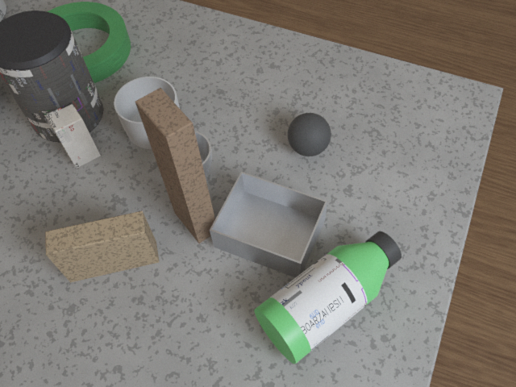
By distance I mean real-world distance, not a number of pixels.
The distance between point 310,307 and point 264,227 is 113 mm.
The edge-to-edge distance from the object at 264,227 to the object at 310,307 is 6 mm.
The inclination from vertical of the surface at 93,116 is 0 deg.
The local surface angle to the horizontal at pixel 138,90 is 89 deg.
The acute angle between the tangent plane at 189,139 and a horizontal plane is 90 deg.
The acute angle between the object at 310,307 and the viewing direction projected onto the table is 57 deg.
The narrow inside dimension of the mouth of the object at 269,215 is 62 mm.
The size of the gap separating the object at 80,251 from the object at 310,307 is 103 mm.
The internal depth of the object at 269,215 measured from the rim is 32 mm.
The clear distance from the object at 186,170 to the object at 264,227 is 4 mm.
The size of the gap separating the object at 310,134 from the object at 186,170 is 105 mm.
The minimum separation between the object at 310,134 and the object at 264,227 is 50 mm.
